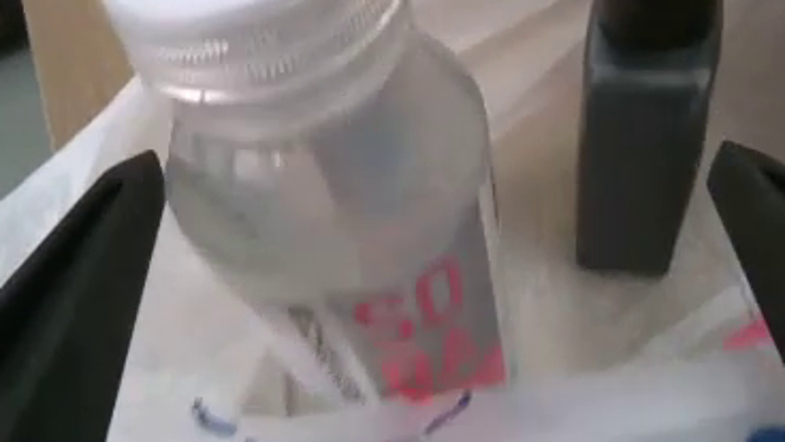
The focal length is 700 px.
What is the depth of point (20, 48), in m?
1.590
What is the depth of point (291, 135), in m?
0.091
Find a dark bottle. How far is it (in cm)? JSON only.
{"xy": [651, 60], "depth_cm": 18.9}
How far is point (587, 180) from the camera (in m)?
0.224
